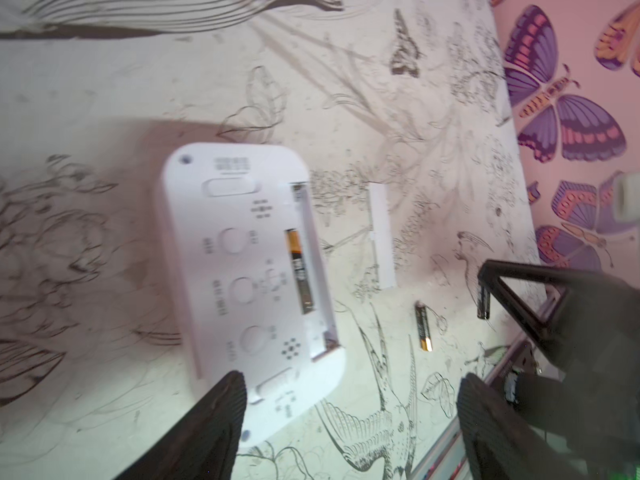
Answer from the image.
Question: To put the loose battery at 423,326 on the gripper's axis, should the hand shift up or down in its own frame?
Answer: Down.

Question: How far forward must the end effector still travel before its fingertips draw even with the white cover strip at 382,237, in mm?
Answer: Roughly 168 millimetres.

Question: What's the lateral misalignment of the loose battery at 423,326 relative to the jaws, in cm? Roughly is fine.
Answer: 7 centimetres right.

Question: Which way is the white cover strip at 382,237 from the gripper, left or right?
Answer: Right.

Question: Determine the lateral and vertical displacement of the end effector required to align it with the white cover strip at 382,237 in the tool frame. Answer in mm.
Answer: 27 millimetres right; 30 millimetres down.

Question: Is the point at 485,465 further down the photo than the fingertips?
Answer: Yes.

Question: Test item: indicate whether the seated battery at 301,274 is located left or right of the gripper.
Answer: Left.

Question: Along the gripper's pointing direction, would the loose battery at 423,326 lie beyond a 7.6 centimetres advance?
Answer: Yes.

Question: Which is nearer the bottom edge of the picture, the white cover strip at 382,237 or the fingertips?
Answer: The fingertips.

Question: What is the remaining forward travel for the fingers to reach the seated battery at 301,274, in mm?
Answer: Roughly 61 millimetres.

